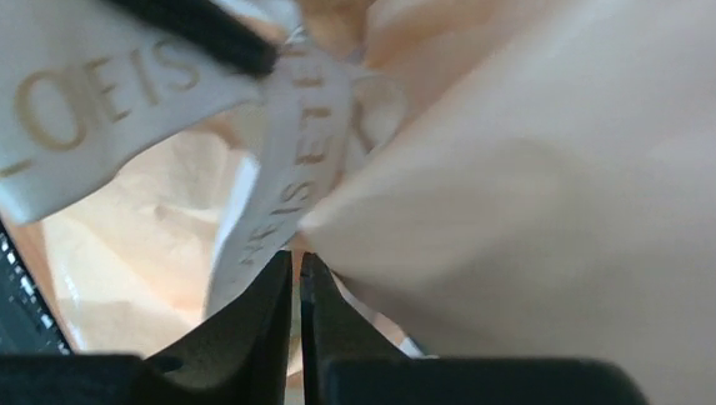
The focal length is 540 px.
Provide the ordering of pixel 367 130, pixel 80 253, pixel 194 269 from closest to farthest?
pixel 367 130 < pixel 194 269 < pixel 80 253

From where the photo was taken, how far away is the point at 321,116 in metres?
0.127

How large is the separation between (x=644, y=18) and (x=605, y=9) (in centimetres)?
1.1

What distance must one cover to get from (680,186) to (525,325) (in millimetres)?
62

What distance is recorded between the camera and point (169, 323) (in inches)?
7.54

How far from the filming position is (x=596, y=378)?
0.113 ft

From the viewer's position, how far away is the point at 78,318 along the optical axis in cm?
20.6

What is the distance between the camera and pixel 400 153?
0.151m

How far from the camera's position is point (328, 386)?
33 mm

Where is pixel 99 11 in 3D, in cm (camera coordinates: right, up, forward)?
(-4.0, 3.0, 8.0)

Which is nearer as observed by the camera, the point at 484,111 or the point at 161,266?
the point at 484,111

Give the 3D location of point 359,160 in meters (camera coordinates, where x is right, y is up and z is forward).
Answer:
(0.000, 0.012, 0.154)

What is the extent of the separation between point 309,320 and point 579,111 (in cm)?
10.7

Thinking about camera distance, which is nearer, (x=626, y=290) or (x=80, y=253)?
(x=626, y=290)

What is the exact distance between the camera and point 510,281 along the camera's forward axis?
17.3 centimetres

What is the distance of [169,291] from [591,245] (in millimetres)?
141

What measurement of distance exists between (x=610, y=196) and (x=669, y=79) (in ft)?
0.119

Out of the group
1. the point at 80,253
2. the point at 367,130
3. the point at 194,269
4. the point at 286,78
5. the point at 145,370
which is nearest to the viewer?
the point at 145,370

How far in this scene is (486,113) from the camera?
0.156 m

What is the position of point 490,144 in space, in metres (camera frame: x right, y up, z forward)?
(0.038, 0.017, 0.158)

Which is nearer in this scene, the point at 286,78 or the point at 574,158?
the point at 286,78

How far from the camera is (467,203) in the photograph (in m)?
0.162

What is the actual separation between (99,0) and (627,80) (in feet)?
0.455
